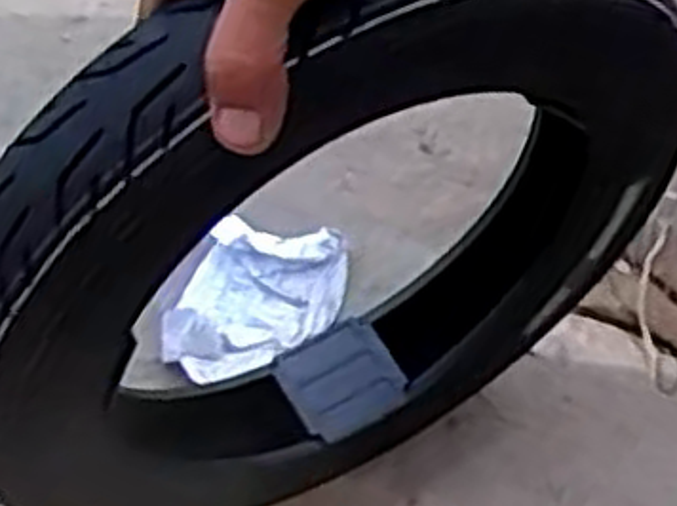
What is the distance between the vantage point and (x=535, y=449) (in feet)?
2.325

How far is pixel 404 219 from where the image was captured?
824mm

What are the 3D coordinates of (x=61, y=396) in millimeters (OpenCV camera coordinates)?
(-103, 54, 475)

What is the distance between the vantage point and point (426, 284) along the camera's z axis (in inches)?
26.69

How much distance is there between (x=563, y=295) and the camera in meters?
0.661

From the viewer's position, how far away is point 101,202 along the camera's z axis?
0.414 metres

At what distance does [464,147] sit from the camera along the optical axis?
2.743 feet

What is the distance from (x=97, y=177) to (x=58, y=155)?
19 millimetres

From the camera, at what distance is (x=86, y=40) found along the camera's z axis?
3.041ft

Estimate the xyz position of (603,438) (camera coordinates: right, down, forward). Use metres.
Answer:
(0.145, 0.101, 0.710)

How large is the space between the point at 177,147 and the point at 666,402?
40.8 cm

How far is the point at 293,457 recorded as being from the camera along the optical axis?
64.3 centimetres

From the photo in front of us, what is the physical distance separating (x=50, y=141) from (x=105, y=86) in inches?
1.04

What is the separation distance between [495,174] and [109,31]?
0.316 m

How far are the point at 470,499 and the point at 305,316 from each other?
0.467 ft

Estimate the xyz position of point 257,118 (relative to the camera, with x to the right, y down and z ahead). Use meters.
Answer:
(-0.025, -0.042, 0.397)

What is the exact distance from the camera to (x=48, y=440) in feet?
1.609
